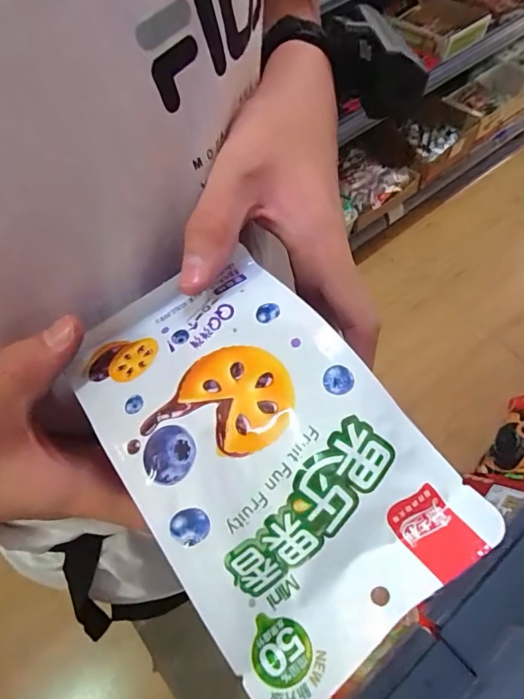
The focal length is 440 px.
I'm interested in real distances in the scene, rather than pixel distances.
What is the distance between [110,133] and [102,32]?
0.03 m

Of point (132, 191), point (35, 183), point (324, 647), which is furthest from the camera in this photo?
point (132, 191)

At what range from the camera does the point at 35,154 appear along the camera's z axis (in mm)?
156

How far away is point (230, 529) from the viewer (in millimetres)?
140

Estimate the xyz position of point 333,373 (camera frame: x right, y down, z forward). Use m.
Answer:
(0.026, 0.009, 0.160)

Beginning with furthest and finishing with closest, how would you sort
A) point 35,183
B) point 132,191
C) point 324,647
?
point 132,191, point 35,183, point 324,647

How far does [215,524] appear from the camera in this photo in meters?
0.14

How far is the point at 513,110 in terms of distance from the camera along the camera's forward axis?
1800 millimetres

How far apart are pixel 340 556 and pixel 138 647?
1508mm

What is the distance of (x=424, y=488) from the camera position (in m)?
0.14

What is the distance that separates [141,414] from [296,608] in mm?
86

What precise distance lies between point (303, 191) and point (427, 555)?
15.3 centimetres

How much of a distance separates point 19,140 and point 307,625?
18.1cm

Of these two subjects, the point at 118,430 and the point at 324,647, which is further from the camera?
the point at 118,430

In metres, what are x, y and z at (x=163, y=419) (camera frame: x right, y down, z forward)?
(-0.035, 0.026, 0.160)

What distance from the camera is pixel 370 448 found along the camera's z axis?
14.9cm

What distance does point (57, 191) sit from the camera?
0.16 m

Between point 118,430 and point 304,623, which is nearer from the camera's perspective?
point 304,623

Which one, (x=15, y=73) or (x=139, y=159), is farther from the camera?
(x=139, y=159)

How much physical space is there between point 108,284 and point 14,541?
0.654ft

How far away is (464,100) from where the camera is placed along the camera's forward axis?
1.72 m

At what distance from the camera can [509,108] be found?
70.38 inches

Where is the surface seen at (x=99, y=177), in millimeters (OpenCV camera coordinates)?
(-60, -63, 171)
